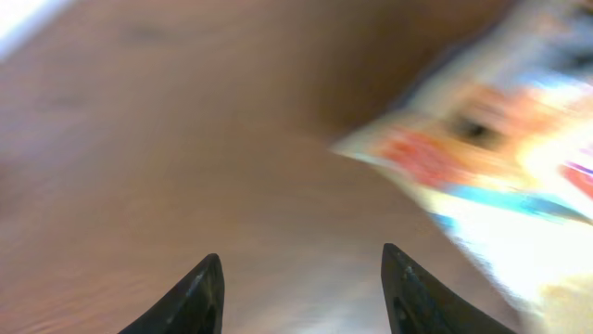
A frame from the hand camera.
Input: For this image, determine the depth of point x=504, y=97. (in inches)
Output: 6.5 inches, roughly.
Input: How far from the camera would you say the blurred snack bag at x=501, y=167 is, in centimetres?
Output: I'd say 16.4 centimetres.
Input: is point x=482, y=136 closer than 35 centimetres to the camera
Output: yes
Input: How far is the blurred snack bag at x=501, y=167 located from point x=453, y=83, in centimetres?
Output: Just about 5.4 centimetres.
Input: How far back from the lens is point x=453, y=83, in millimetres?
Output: About 173 millimetres.
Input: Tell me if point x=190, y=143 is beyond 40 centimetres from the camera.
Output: no
